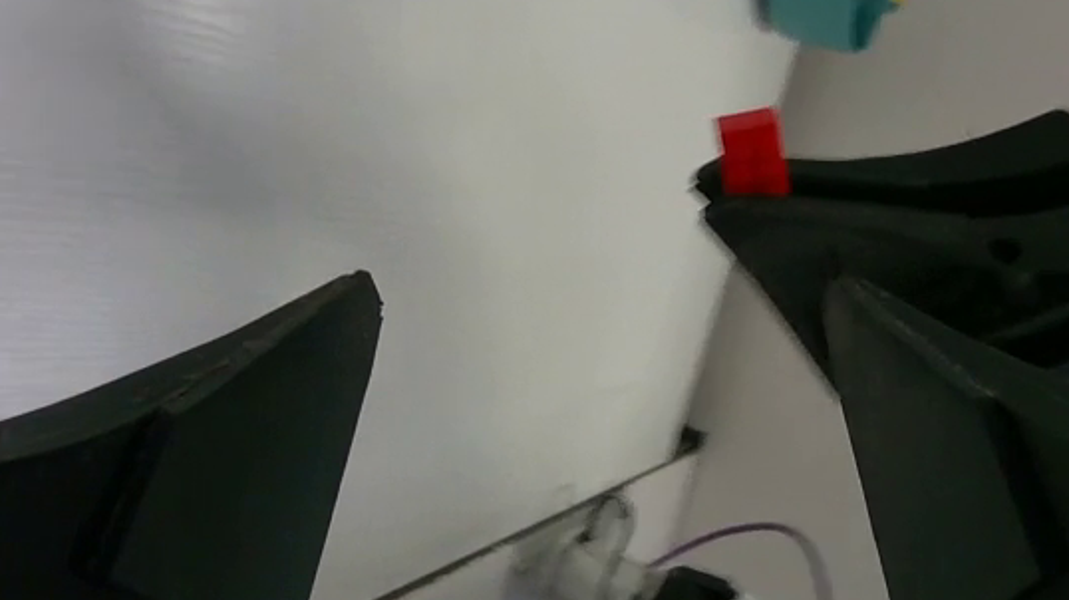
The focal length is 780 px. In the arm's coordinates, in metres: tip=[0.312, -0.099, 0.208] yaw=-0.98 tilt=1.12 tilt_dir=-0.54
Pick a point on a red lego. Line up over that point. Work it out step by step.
Red lego: at (756, 171)
Spot straight below the gripper: (21, 114)
Offset right in the image: about 0.069 m
Offset up in the image: about -0.003 m
Image right, in the arm's axes = (cos(yaw), sin(yaw)) = (cos(-0.98), sin(-0.98)) = (0.557, -0.830)
Image up, in the arm's axes = (-sin(yaw), cos(yaw)) = (0.830, 0.557)
Move = offset right * image right + offset up * image up = 0.069 * (0.557, -0.830) + (-0.003) * (0.830, 0.557) = (0.036, -0.059) m
New position = tip + move = (0.312, -0.099) + (0.036, -0.059) = (0.348, -0.158) m
Distance to move = sqrt(0.036^2 + (-0.059)^2) = 0.069 m
Already lined up (within 0.02 m)? 0.069 >= 0.02, so no
